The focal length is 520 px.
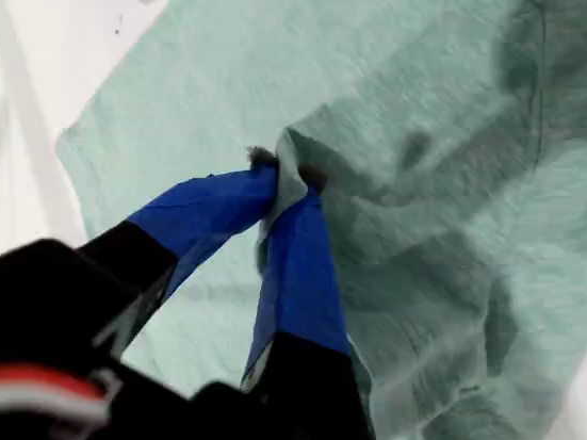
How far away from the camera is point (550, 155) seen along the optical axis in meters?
0.17

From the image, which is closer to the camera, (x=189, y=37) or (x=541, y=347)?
(x=541, y=347)

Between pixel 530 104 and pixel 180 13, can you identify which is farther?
pixel 180 13

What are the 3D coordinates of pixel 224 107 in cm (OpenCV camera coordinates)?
(-3.6, -6.0, 27.5)

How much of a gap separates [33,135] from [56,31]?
0.262ft

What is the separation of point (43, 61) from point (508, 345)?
0.36 metres

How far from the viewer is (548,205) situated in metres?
0.17

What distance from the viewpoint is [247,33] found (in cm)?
26.4

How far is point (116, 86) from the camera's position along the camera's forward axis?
1.082 feet

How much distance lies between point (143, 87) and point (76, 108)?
0.245 feet

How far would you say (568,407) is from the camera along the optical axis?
18.3 cm

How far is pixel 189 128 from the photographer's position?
29.2 centimetres

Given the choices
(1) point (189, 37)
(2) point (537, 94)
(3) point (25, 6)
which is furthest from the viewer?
(3) point (25, 6)

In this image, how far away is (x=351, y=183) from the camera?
8.08 inches

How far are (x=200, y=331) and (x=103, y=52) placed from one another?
19.1 centimetres

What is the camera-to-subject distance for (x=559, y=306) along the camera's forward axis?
7.07 inches

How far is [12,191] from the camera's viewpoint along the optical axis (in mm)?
420

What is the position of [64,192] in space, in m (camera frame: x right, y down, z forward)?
(-0.165, -0.020, 0.374)

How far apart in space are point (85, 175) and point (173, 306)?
0.383 ft

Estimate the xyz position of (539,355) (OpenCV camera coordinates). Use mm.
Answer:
(84, 46, 182)

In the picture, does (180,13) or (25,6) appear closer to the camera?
(180,13)

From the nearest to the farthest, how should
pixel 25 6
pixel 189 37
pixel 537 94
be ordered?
1. pixel 537 94
2. pixel 189 37
3. pixel 25 6
